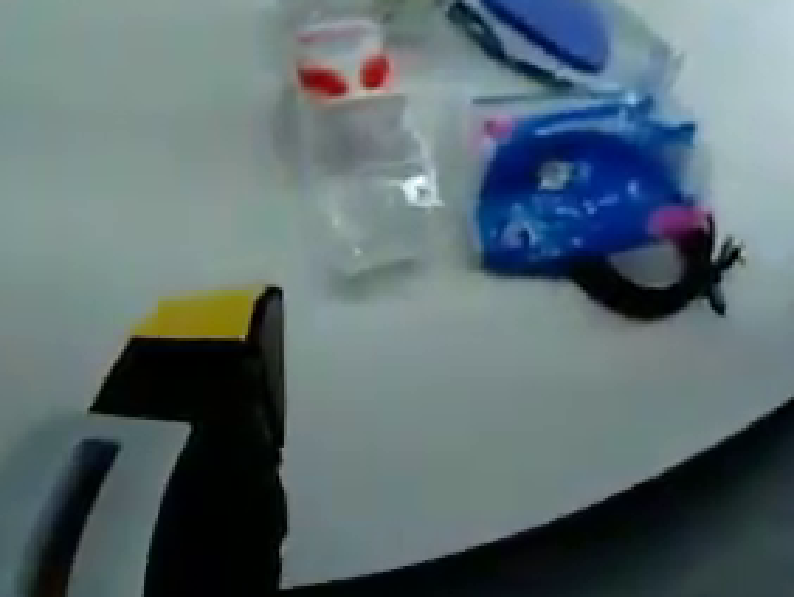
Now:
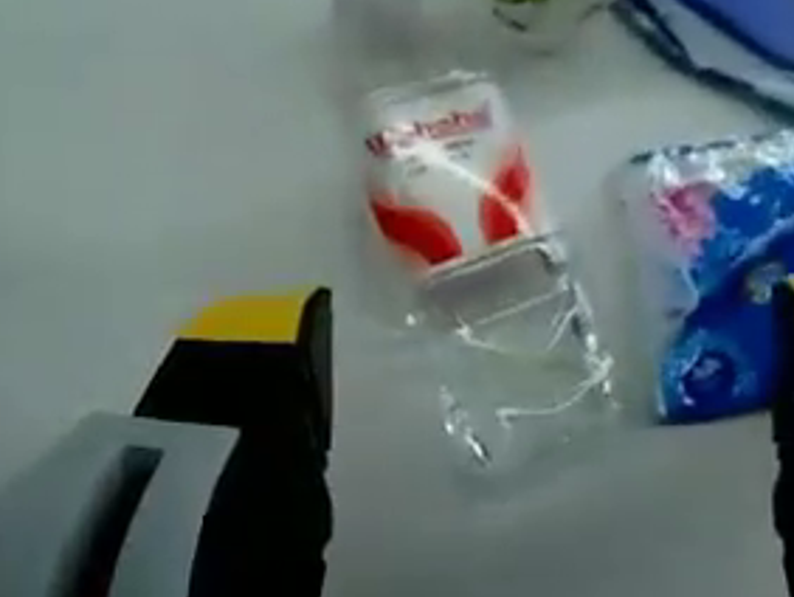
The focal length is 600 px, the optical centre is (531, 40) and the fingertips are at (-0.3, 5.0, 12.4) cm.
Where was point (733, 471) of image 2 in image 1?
[538, 311]
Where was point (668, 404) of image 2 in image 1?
[485, 257]
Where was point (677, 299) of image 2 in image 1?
[496, 192]
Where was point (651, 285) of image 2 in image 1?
[475, 173]
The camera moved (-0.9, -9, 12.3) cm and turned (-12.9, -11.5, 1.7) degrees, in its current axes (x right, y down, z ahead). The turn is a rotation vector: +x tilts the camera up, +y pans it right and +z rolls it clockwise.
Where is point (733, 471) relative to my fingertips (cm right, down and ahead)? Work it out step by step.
Match in image 1: (538, 311)
Lens distortion: too large to triangulate
Depth ≈ 17.7 cm
Right of the camera ≈ 7.8 cm
Down from the camera ≈ 16.6 cm
Offset = (right, down, depth) - fingertips = (7.8, 16.6, 17.7) - (-0.3, 5.0, 12.4) = (8.1, 11.6, 5.3) cm
Between the fingers? no
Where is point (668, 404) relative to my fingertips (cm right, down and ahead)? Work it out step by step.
Match in image 1: (485, 257)
Lens distortion: too large to triangulate
Depth ≈ 18.0 cm
Right of the camera ≈ 4.8 cm
Down from the camera ≈ 12.8 cm
Offset = (right, down, depth) - fingertips = (4.8, 12.8, 18.0) - (-0.3, 5.0, 12.4) = (5.1, 7.8, 5.6) cm
Between the fingers? no
